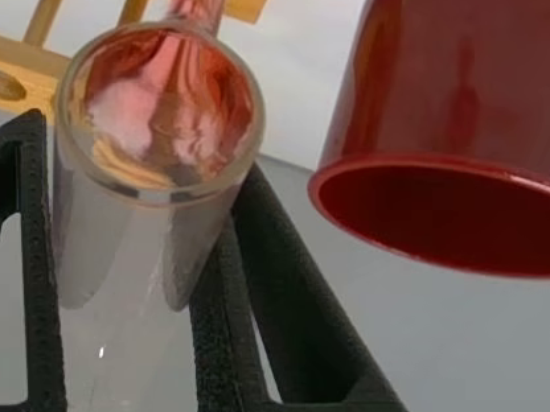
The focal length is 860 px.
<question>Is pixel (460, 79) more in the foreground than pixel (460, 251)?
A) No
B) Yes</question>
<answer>B)</answer>
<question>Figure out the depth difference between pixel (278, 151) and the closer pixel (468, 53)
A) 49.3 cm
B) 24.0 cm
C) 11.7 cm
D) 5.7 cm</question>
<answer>B)</answer>
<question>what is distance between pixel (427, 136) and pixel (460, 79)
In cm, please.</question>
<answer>1.8 cm</answer>
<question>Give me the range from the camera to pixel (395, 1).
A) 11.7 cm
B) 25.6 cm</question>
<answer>B)</answer>
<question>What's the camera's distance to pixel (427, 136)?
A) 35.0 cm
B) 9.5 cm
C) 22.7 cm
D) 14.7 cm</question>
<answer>C)</answer>
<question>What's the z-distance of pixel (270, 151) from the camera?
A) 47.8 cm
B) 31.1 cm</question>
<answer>A)</answer>
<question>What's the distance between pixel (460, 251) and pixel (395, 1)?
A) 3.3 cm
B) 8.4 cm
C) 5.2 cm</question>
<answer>B)</answer>
